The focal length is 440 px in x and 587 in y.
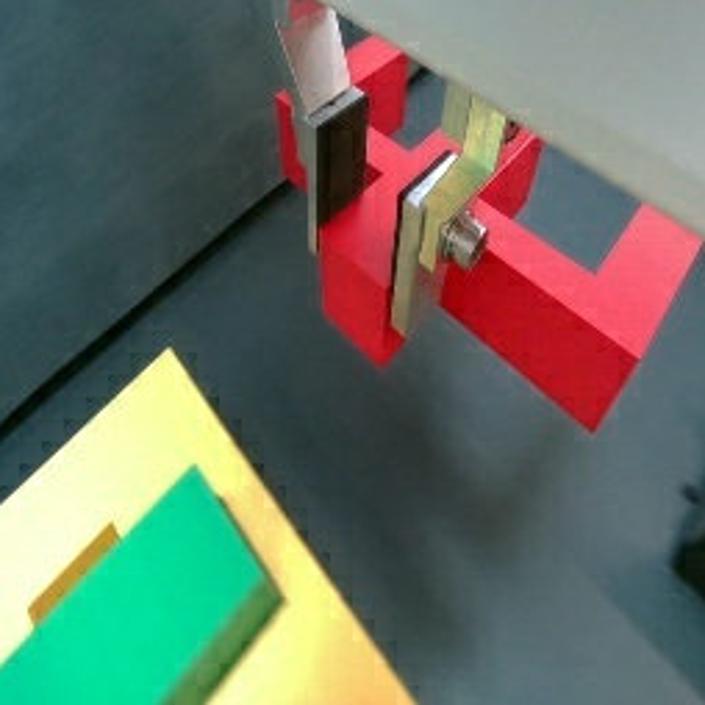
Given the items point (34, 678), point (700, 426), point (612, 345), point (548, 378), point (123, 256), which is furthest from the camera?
point (123, 256)

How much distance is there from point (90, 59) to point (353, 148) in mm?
180

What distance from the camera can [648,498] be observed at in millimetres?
208

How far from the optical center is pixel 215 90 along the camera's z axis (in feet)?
0.897

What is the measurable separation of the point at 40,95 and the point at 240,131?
0.109 meters

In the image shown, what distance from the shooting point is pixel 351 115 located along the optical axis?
150 mm

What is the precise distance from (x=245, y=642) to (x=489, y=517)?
12.2cm

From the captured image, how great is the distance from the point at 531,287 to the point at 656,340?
0.146 meters

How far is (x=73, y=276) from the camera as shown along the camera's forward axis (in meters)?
0.240

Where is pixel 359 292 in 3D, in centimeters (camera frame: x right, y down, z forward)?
(0.2, -1.6, 15.8)

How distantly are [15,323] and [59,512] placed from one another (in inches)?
4.50

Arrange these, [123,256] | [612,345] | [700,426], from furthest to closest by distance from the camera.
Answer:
[123,256] → [700,426] → [612,345]

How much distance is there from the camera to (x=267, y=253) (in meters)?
0.285

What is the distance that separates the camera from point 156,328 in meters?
0.262

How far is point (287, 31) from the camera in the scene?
12.8cm

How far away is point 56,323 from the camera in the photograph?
0.779ft

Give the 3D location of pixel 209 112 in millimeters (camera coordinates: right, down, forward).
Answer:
(-91, -114, 273)

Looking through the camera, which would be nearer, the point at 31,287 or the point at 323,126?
the point at 323,126

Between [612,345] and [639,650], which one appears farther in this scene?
[639,650]

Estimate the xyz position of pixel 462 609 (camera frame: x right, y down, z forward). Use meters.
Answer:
(0.048, 0.085, 0.190)

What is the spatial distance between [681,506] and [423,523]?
12.2 cm

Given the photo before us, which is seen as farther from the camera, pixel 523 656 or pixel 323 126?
pixel 523 656

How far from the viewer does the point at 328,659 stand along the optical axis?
0.136 meters
